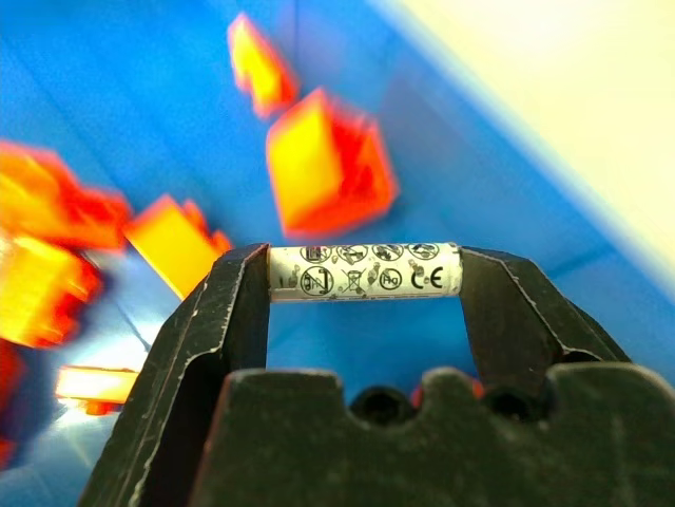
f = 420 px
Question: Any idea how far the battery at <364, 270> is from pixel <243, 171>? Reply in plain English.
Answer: My estimate is 8.2 centimeters.

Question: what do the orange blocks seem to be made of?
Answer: they look like they're made of plastic.

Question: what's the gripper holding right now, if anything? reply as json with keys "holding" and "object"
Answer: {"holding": true, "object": "small white battery with black symbols"}

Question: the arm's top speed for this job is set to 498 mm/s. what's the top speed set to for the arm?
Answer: it's set to 498 mm/s.

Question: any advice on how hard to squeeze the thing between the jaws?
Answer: hold it with a gentle but steady grip by its ends so it doesn't get crushed or slip out.

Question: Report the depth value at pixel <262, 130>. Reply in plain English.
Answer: About 16.9 centimeters from the camera.

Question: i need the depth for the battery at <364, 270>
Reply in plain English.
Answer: That's 10.2 centimeters.

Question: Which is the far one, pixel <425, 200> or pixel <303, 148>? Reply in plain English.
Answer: The farther one is pixel <425, 200>.

